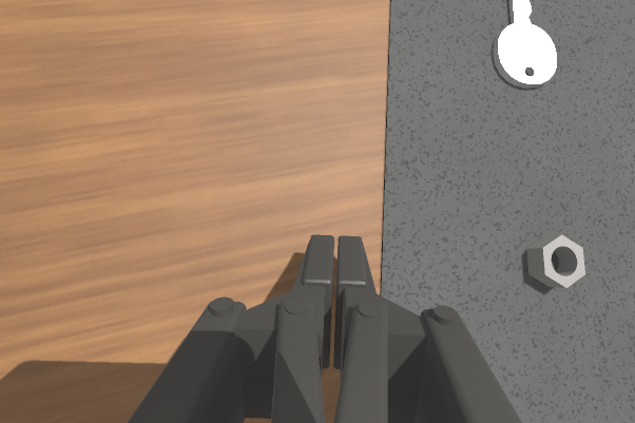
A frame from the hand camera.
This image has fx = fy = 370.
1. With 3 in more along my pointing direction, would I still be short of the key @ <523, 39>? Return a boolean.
False
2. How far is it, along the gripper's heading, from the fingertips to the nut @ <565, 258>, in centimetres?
2.1 cm.
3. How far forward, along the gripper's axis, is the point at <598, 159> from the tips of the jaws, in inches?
1.8 in.
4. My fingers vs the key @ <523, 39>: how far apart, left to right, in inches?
Right: 2.9 in.
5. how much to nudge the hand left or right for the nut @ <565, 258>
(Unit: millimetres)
Right: 84 mm.
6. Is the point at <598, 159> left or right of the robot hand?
Right.
